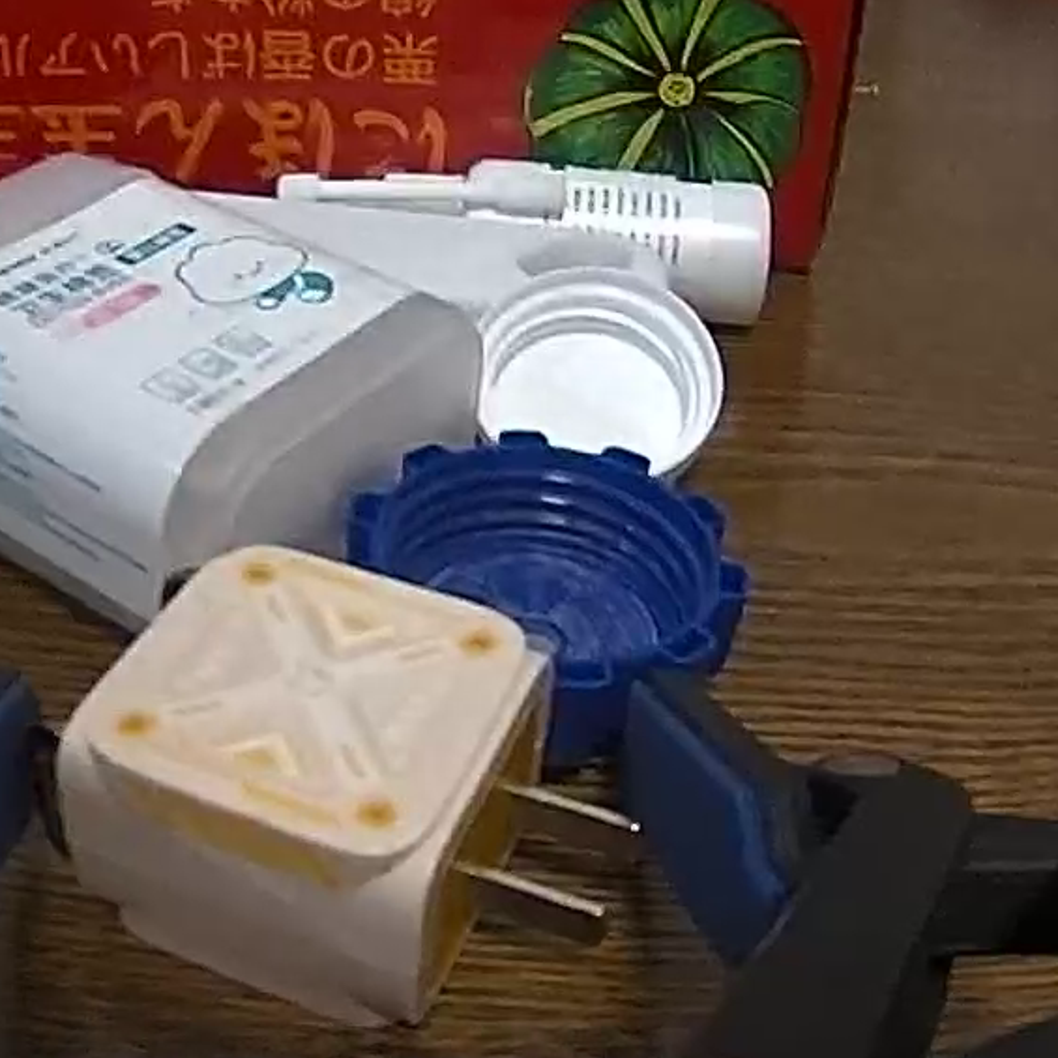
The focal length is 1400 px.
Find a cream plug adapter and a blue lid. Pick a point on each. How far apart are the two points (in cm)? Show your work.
Cream plug adapter: at (296, 740), depth ~ 14.0 cm
Blue lid: at (549, 553), depth ~ 19.1 cm
Offset across the image ~ 3.6 cm
Depth offset = 19.1 - 14.0 = 5.1 cm
Distance = sqrt(offset across the image**2 + depth offset**2) = sqrt(3.6**2 + 5.1**2) = 6.2 cm
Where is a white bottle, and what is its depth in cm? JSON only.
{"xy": [146, 384], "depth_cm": 18.4}
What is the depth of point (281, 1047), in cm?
14.2
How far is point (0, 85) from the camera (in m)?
0.293
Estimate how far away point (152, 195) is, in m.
0.228
